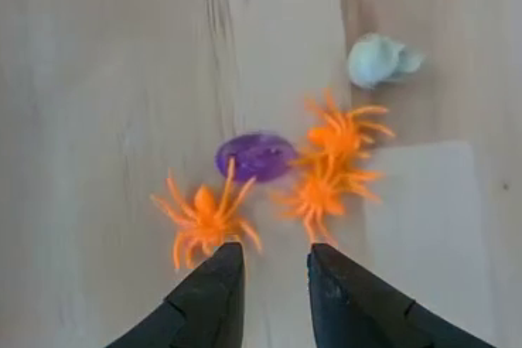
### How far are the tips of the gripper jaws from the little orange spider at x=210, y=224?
3.2 centimeters

